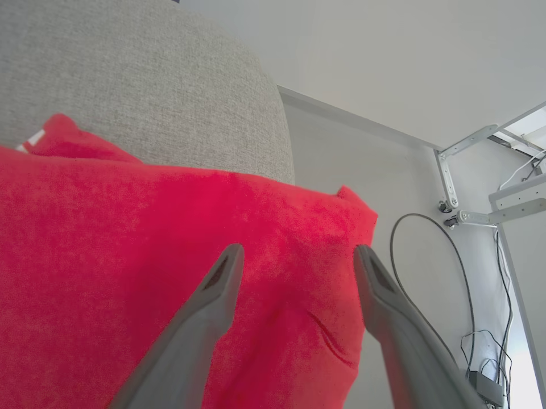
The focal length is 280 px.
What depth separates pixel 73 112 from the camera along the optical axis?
189mm

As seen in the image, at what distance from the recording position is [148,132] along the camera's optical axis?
0.688 feet

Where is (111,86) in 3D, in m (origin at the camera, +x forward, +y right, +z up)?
(0.210, -0.118, 0.086)

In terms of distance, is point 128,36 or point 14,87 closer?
point 14,87

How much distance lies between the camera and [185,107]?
23.5cm

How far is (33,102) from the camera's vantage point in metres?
0.179

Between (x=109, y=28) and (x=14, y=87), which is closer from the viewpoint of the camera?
(x=14, y=87)

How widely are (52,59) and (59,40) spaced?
0.021 metres

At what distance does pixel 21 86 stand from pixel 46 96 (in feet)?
0.048

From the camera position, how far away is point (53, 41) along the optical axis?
202 millimetres

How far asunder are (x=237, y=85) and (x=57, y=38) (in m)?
0.142

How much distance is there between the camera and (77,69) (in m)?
0.202

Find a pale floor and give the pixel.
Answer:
[340, 159]

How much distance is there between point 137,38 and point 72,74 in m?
0.071

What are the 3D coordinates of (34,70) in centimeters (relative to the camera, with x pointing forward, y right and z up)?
(18.7, -15.6, 8.8)

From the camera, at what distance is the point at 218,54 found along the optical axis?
0.287 metres

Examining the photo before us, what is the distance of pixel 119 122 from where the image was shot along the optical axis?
0.661 feet
